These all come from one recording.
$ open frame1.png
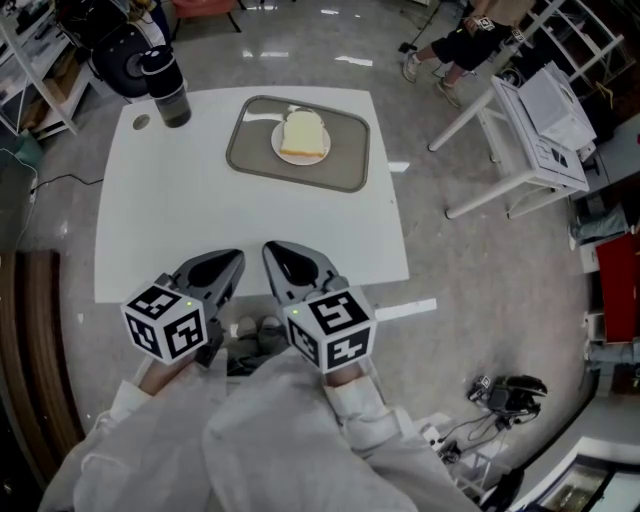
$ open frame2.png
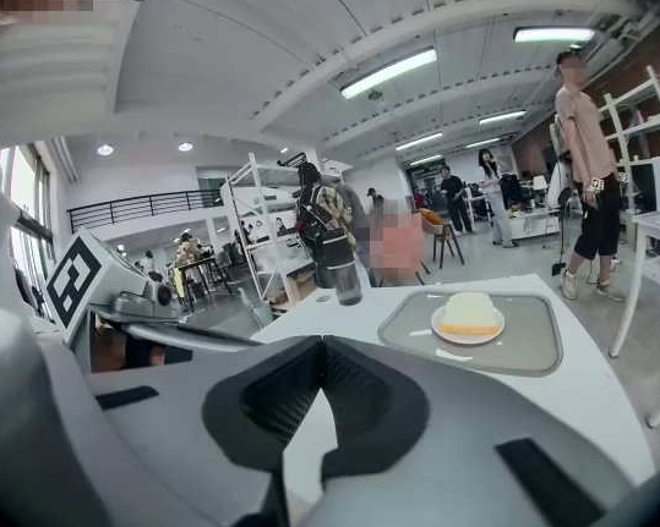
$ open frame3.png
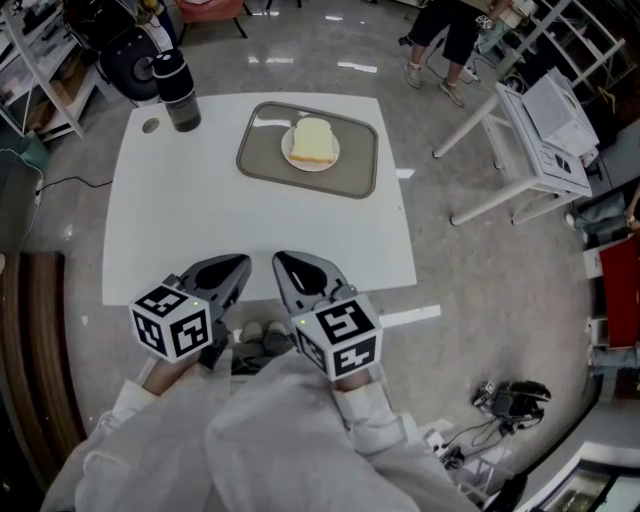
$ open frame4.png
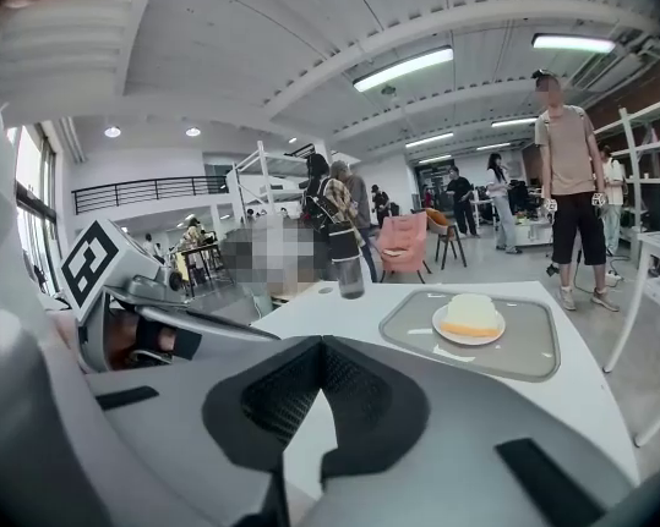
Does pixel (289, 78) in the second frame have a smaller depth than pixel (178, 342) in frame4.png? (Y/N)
N
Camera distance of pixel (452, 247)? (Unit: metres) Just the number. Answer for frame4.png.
2.76
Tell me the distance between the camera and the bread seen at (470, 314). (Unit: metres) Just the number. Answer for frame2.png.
0.32
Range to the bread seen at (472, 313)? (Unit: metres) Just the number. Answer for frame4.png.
0.33
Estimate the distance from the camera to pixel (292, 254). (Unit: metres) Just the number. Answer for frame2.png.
2.22
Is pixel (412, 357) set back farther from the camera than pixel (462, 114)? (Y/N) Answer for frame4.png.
N
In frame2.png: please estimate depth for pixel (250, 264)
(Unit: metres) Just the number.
2.29
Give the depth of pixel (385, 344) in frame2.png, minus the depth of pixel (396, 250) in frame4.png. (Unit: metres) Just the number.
-1.94
